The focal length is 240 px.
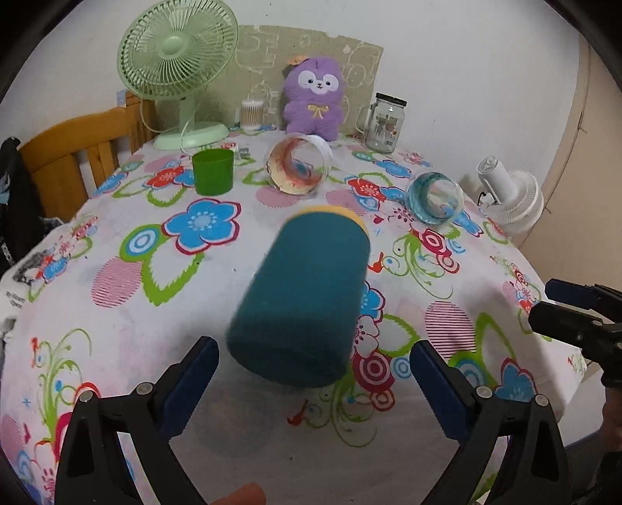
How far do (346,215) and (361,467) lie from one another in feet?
0.518

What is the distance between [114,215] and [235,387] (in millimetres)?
257

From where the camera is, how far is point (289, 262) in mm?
124

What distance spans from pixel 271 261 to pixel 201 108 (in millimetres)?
575

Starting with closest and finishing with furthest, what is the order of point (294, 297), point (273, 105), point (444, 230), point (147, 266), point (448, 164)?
point (294, 297) → point (147, 266) → point (444, 230) → point (273, 105) → point (448, 164)

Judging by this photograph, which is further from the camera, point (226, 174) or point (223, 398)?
point (226, 174)

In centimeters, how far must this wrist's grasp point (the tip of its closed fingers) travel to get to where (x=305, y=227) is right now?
6.2

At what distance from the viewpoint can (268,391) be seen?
0.414ft

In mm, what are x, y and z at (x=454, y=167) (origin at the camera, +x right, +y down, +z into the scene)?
(520, -380, 706)

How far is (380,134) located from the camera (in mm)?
459

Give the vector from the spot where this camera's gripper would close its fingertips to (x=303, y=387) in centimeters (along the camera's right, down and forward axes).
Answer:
(-0.5, 3.5, 0.0)

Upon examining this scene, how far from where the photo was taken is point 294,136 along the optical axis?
0.237 metres

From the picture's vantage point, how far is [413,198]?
0.294 m

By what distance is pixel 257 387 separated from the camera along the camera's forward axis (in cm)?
12.7

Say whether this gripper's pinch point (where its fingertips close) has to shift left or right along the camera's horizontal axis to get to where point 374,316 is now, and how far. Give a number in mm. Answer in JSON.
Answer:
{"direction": "right", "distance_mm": 48}

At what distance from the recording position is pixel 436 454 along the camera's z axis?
0.339ft

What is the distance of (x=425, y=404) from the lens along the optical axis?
129 millimetres

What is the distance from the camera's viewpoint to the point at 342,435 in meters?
0.113

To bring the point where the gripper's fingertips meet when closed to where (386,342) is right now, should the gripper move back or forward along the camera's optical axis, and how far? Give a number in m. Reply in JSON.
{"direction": "forward", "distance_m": 0.030}

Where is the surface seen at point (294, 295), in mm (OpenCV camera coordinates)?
(-8, 11, 108)

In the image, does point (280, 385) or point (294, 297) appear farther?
point (280, 385)

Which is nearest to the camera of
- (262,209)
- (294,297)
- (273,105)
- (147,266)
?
(294,297)

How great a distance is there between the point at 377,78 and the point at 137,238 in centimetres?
65.6

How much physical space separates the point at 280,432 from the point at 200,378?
5.9 cm

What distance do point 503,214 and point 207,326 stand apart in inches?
34.46

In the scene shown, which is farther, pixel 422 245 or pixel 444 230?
pixel 444 230

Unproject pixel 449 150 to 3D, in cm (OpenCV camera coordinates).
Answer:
(47.0, -41.8, 65.0)
